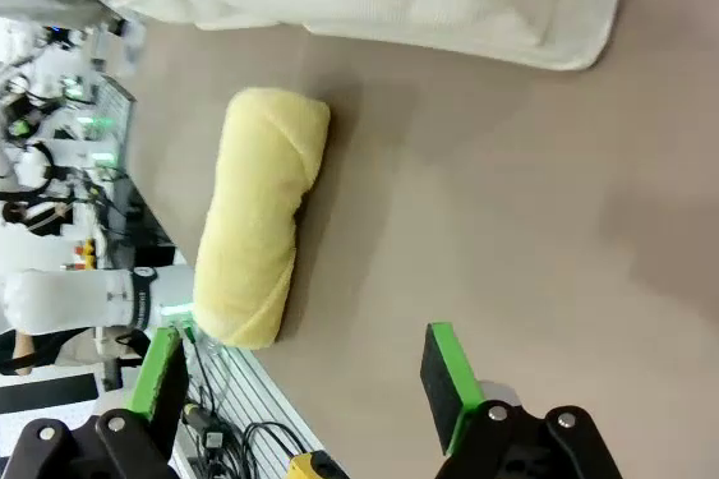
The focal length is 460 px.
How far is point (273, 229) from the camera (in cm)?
35.0
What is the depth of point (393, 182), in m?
0.304
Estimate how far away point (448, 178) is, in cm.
26.6
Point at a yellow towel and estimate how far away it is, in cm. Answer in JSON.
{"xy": [275, 132], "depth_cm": 32.8}
